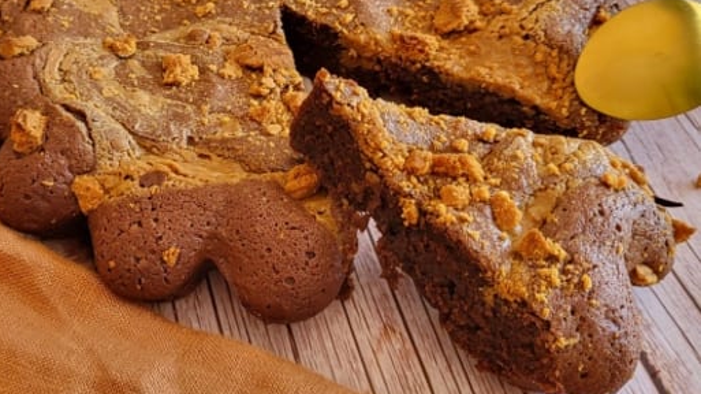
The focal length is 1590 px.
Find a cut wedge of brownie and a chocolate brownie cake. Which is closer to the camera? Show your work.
Cut wedge of brownie: pixel (502, 233), depth ≈ 45.6 cm
Chocolate brownie cake: pixel (228, 43), depth ≈ 52.4 cm
Compare the depths: 45.6 < 52.4
Answer: cut wedge of brownie
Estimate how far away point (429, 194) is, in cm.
46.2
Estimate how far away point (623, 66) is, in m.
0.499
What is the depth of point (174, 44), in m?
0.524
